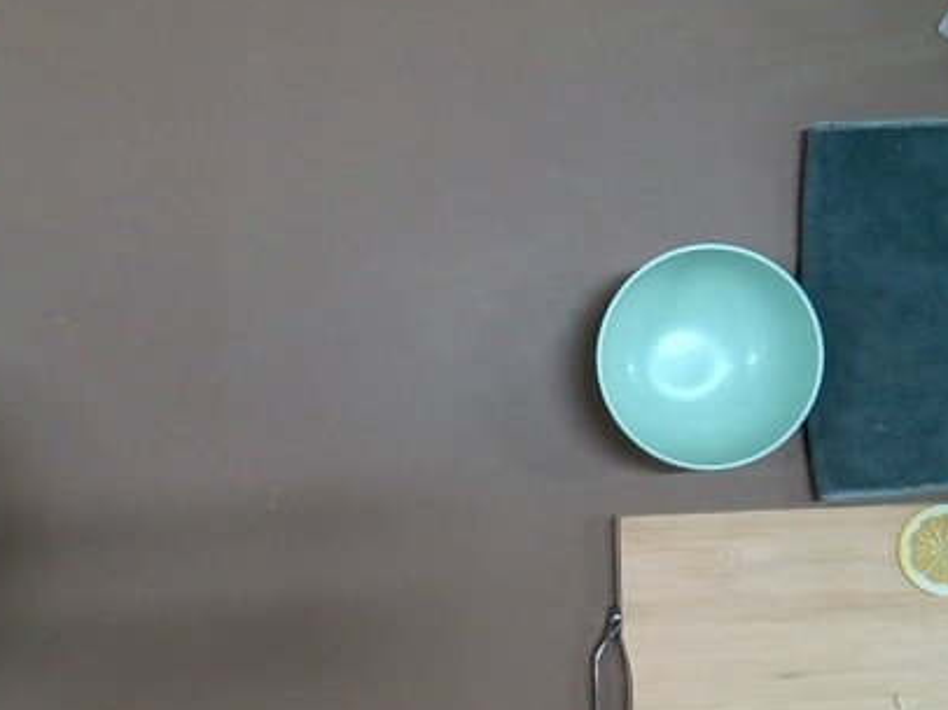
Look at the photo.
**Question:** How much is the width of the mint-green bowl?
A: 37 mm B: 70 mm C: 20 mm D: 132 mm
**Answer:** D

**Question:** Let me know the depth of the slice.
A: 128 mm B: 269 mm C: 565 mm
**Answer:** C

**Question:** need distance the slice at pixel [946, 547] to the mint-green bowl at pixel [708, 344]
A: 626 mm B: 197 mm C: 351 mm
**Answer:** B

